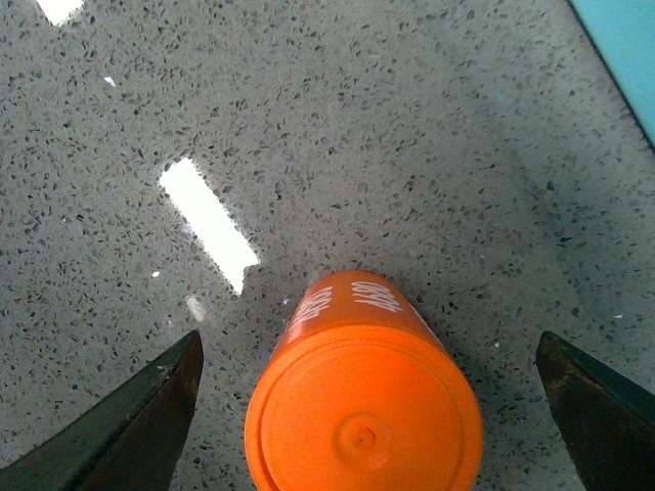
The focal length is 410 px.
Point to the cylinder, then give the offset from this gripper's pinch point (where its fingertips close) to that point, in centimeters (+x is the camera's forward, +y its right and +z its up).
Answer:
[363, 408], offset (-2.6, -0.1, -0.7)

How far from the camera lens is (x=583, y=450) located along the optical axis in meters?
0.084

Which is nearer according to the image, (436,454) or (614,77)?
(436,454)

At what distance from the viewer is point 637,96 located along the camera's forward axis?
0.134m

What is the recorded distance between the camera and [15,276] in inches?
6.06

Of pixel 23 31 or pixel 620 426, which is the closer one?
pixel 620 426

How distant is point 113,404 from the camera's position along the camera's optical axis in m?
0.071

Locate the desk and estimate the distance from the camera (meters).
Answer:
[410, 154], 0.151 meters

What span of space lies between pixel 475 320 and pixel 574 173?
6.6 cm

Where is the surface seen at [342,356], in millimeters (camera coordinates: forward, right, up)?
(75, 3, -20)

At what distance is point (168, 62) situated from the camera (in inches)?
5.86

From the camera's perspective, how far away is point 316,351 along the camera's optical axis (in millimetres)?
76

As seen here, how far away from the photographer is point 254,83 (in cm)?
14.9

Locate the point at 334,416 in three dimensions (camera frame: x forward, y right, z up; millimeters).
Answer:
(75, 1, -31)

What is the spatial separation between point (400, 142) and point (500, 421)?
4.46 inches

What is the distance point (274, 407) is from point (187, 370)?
2.4 cm

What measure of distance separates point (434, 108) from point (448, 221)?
42 mm

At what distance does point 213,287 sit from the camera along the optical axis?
0.503 feet
